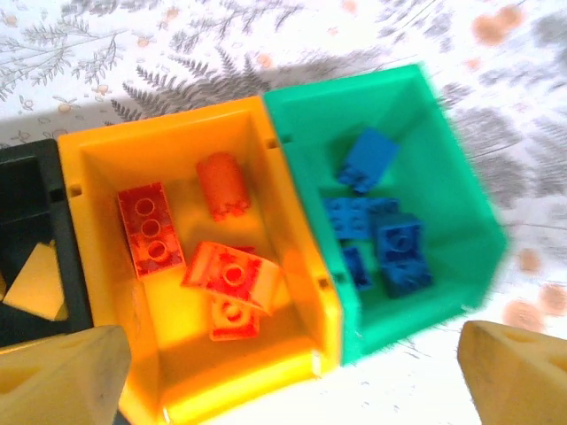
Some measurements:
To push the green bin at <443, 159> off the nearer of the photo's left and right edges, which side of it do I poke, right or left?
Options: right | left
left
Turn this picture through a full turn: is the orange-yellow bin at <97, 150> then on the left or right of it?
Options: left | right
left
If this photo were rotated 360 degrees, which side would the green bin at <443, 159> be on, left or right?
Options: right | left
right
